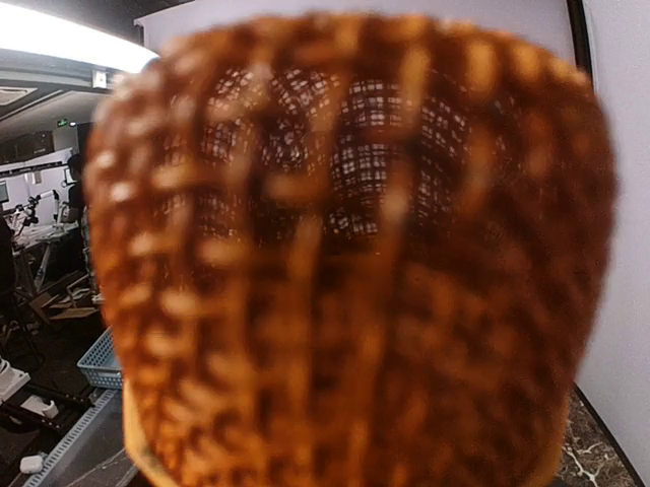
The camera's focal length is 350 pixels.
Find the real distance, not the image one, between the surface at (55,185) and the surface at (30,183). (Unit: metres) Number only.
0.300

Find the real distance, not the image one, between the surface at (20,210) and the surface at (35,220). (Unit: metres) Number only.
0.273

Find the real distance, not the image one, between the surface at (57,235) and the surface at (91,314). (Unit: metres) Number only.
1.182

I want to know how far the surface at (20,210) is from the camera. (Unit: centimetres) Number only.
269.3

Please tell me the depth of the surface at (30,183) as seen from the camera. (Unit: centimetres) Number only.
287.4

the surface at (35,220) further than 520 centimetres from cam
no

